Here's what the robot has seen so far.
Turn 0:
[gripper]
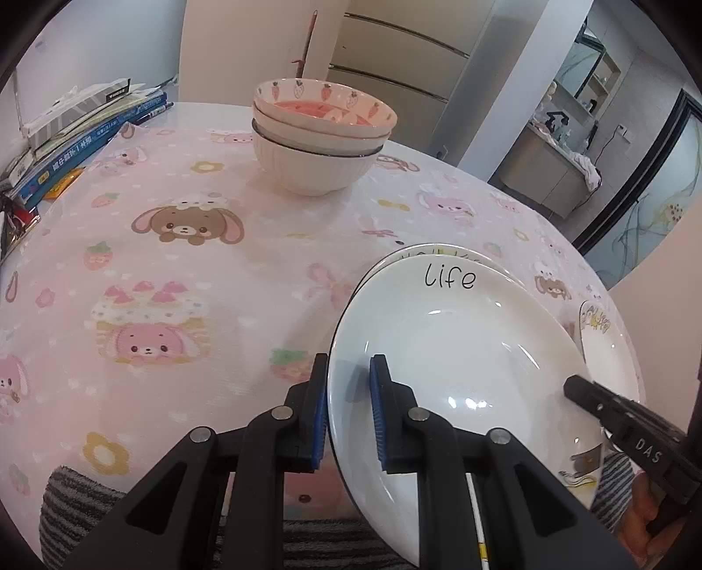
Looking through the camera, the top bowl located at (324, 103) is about 0.225 m away.
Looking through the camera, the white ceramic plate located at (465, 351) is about 0.174 m away.
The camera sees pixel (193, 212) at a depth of 0.188 m.
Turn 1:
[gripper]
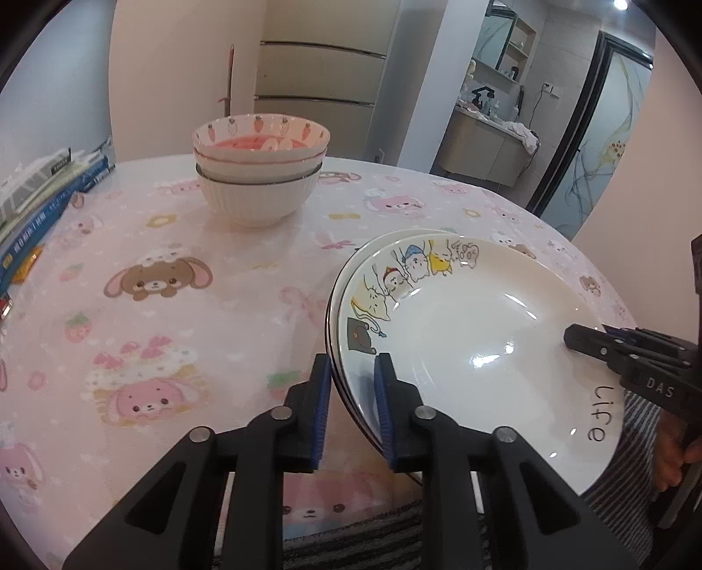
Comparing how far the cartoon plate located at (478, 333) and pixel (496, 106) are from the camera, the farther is pixel (496, 106).
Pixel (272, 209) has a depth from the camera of 0.206 m.
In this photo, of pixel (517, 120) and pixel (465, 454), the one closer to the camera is pixel (465, 454).
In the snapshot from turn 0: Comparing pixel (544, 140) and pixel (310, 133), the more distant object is pixel (544, 140).
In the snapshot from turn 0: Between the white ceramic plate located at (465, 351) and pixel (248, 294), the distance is 0.152 m.
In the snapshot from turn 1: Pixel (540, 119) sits 1.380 m from the camera.
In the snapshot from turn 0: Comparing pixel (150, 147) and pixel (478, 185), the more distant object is pixel (478, 185).
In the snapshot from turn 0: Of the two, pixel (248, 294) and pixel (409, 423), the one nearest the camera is pixel (409, 423).
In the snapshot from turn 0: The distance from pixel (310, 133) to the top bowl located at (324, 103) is 0.110 m.
